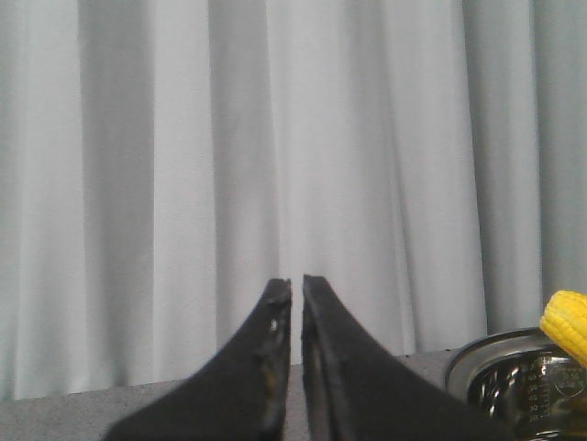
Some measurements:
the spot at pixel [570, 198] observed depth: 71.8cm.
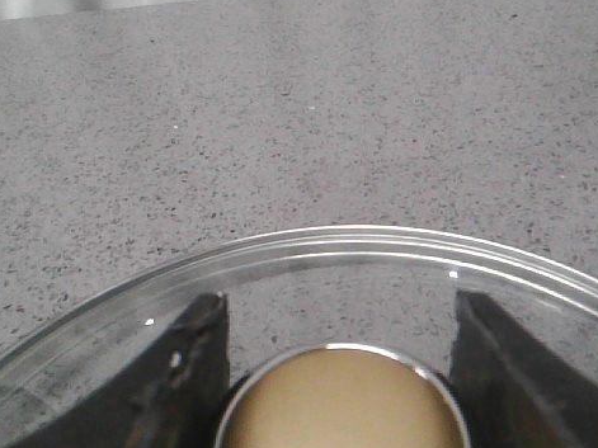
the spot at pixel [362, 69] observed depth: 37.0cm.
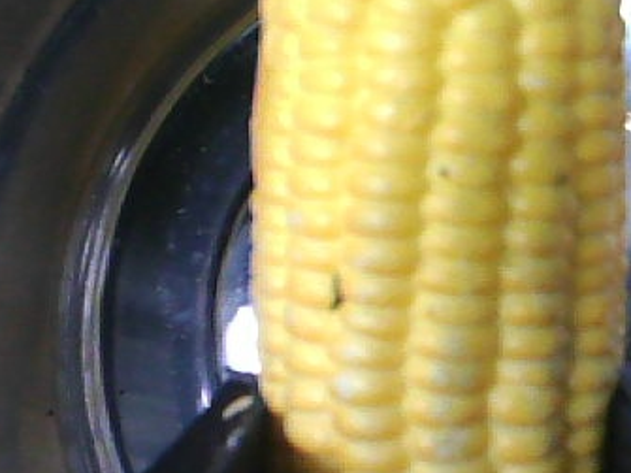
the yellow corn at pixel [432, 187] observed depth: 8.5cm.
